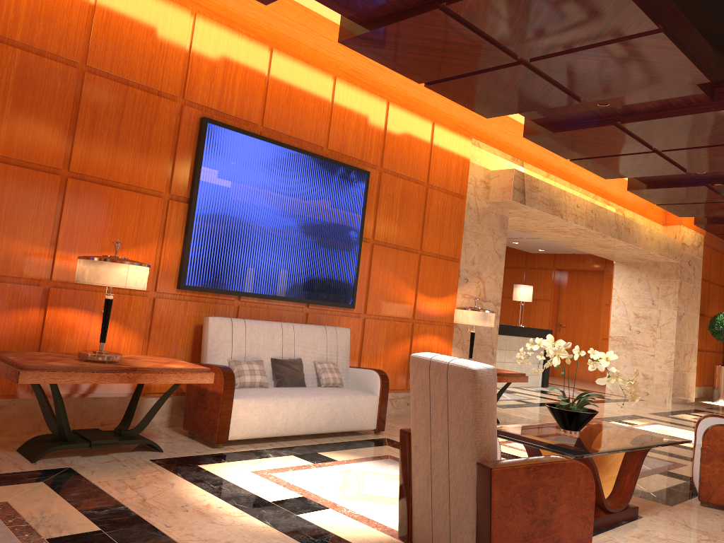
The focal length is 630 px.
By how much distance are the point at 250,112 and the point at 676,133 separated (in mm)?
4305

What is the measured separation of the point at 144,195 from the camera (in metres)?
4.94

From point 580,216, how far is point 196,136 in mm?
6281

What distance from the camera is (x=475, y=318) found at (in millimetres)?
6840

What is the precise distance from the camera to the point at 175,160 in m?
5.12

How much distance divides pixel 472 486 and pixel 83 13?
13.8ft

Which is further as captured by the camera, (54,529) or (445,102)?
(445,102)

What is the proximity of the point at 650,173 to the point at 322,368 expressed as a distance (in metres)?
5.16

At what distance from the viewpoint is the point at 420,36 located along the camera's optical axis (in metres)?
4.87

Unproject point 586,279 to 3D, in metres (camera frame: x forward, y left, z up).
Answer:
(15.41, -5.52, -0.82)

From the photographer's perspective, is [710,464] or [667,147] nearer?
[710,464]

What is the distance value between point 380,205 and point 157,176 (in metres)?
2.57

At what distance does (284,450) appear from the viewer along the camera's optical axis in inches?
188

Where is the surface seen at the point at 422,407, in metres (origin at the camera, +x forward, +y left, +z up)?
(2.92, -0.28, -0.75)

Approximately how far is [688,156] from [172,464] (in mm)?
6360

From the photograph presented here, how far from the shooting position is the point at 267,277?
18.7 ft

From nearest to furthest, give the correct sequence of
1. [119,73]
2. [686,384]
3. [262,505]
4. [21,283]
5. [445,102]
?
[262,505], [21,283], [119,73], [445,102], [686,384]

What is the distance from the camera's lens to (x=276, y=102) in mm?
5829

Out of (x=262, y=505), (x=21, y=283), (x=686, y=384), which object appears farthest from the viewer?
(x=686, y=384)

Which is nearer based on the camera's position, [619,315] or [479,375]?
[479,375]

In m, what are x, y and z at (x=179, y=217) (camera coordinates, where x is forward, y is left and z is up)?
(5.15, 1.50, 0.24)

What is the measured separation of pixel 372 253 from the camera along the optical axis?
6.74 meters

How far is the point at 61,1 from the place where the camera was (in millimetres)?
4496
